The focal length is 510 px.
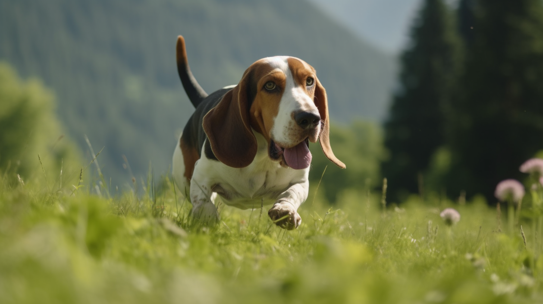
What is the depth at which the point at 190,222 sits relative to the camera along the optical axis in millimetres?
3365

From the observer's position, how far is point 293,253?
2729 mm

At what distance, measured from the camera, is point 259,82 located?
3.79 m

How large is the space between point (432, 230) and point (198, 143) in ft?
7.17

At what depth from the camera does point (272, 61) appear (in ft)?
13.0

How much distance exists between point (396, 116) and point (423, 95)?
2040 mm

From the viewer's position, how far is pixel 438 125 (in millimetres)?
29516

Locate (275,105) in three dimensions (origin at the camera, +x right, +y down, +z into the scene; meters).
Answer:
(0.03, -0.33, 3.68)

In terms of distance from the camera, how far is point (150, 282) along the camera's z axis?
1541 millimetres

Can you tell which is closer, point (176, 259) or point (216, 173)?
point (176, 259)

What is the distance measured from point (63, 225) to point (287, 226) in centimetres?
171

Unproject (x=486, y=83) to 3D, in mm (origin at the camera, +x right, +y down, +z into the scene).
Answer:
(8190, -2602, 19453)

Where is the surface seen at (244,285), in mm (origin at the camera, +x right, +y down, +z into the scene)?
(-93, 457, 1743)

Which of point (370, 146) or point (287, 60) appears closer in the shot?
point (287, 60)

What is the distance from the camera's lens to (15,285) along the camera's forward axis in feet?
3.95

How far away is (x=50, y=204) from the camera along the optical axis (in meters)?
3.09

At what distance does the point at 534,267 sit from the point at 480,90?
18.3m

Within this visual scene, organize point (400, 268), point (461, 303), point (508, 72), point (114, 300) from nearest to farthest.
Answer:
point (114, 300) < point (461, 303) < point (400, 268) < point (508, 72)

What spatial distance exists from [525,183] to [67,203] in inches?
607

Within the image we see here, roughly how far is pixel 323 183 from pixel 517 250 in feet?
132

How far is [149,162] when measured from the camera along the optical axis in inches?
177

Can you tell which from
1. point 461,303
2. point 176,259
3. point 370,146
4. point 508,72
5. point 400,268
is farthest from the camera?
point 370,146

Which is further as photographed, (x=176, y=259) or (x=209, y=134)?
(x=209, y=134)
